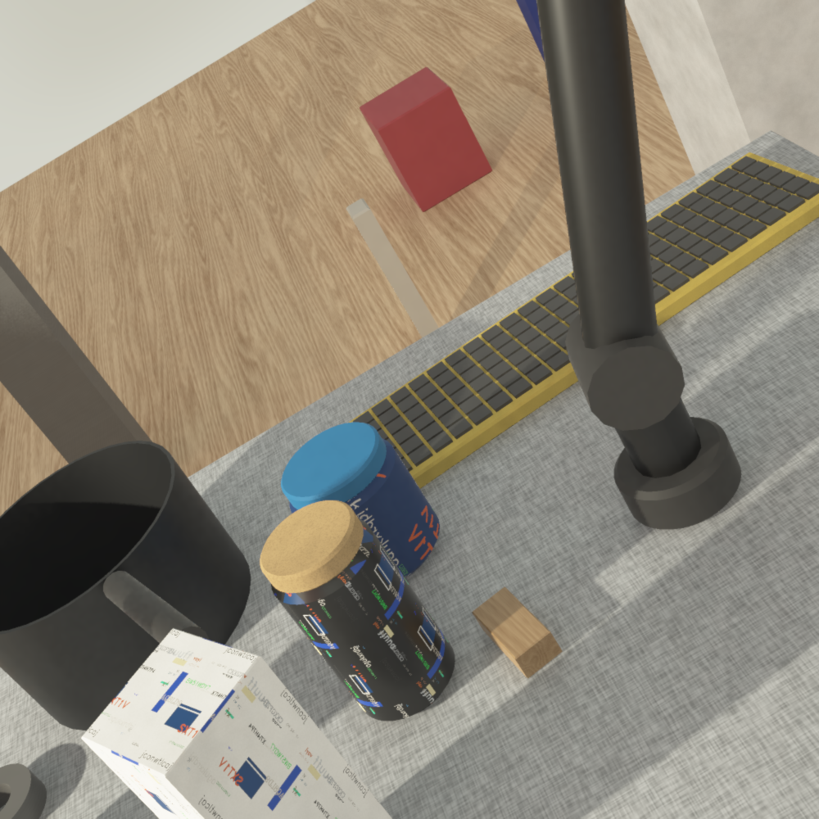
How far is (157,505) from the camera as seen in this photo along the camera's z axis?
1065 mm

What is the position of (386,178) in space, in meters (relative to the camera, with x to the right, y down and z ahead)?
(-0.060, -0.615, 3.373)

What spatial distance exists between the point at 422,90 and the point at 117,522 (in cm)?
215.1

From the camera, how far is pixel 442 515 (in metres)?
0.950

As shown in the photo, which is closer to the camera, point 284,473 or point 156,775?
point 156,775

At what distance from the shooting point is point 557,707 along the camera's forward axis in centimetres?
75.4

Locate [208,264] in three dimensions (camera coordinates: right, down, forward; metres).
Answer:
(-0.556, -0.399, 3.504)

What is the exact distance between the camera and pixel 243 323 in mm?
3099

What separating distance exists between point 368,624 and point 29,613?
40.7 centimetres

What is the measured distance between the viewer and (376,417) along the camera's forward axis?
1.074 m

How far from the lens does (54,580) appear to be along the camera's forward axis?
3.492ft

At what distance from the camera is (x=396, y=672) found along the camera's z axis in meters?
0.778

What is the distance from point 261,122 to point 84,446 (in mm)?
1981

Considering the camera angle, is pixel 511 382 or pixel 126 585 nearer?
pixel 126 585

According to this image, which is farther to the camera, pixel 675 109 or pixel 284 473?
pixel 675 109

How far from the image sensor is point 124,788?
2.900 feet

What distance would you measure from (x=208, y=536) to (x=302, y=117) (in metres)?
3.314

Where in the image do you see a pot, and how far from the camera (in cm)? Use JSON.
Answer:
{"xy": [85, 546], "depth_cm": 107.7}
